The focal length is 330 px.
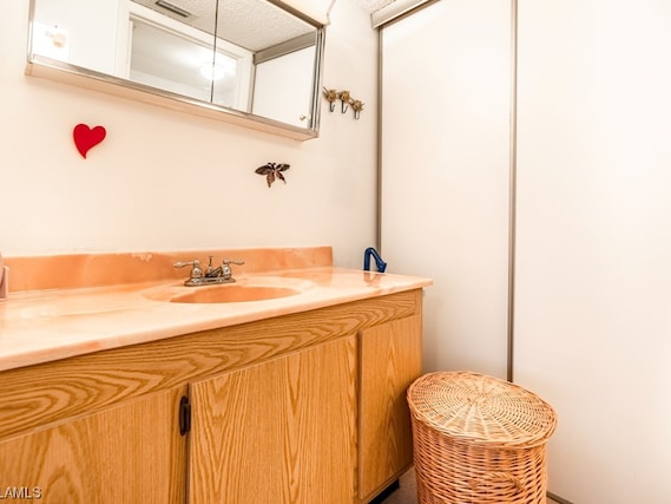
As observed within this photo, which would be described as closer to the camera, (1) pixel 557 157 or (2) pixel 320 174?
(1) pixel 557 157

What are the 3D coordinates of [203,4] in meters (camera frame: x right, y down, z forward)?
(-0.45, -0.84, 1.14)

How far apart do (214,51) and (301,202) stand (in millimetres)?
657

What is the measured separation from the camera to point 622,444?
3.59 ft

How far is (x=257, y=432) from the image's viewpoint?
770 millimetres

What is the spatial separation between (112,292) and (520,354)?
4.75 ft

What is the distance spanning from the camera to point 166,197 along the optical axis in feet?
3.77

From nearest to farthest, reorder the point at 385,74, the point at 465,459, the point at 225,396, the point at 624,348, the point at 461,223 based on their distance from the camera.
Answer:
the point at 225,396, the point at 465,459, the point at 624,348, the point at 461,223, the point at 385,74

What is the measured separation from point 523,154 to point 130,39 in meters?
1.42

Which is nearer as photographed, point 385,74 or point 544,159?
point 544,159

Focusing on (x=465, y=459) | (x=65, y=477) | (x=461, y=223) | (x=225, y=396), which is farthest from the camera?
(x=461, y=223)

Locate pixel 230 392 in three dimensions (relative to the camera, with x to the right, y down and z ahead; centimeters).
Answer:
(-23, 30, 72)

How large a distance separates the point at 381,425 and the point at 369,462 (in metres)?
0.11

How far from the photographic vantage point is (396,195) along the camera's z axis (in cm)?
177

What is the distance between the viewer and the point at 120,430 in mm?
589

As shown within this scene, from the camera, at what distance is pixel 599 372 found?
1.14 metres

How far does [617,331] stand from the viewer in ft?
3.61

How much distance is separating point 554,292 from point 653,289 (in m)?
0.27

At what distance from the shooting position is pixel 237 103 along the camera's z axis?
4.08 ft

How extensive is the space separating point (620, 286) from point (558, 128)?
60 centimetres

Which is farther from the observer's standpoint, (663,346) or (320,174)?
(320,174)

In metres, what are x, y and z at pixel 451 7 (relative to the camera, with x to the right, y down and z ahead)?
(0.53, -1.13, 1.52)

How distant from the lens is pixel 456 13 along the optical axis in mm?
1505
